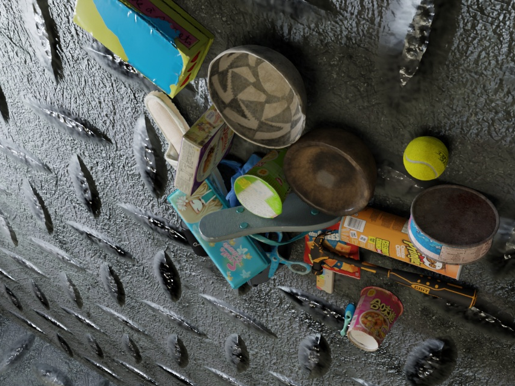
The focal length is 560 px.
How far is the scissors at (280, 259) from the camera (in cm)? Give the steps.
Edges: (302, 232), (302, 275)
Actual span across the line of sight: about 8.5 cm
Span in pixels = 275 - 232 = 43 px
Depth = focal length * actual span / span in pixels = 560 * 8.5 / 43 = 110.7 cm
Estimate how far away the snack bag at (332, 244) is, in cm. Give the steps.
Edges: (304, 251), (359, 251)
Actual span across the line of sight: about 11.1 cm
Span in pixels = 359 - 304 = 55 px
Depth = focal length * actual span / span in pixels = 560 * 11.1 / 55 = 113.0 cm
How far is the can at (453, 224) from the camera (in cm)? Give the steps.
Edges: (407, 224), (499, 224)
Actual span across the line of sight: about 14.0 cm
Span in pixels = 499 - 407 = 92 px
Depth = focal length * actual span / span in pixels = 560 * 14.0 / 92 = 85.2 cm
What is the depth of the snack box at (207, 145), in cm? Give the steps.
Edges: (228, 125), (174, 185)
Actual span across the line of sight: about 14.5 cm
Span in pixels = sqrt((228 - 174)^2 + (185 - 125)^2) = 81 px
Depth = focal length * actual span / span in pixels = 560 * 14.5 / 81 = 100.2 cm
